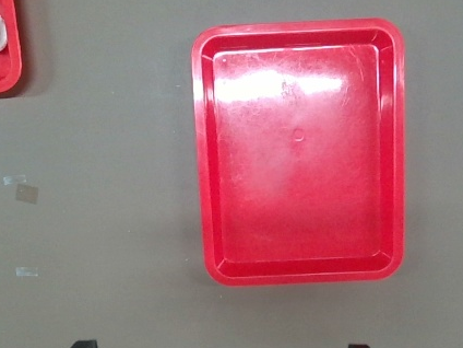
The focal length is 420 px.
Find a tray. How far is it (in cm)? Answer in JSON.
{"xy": [299, 103], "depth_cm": 55.3}
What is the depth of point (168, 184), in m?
0.577
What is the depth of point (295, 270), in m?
0.568
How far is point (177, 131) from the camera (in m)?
0.566
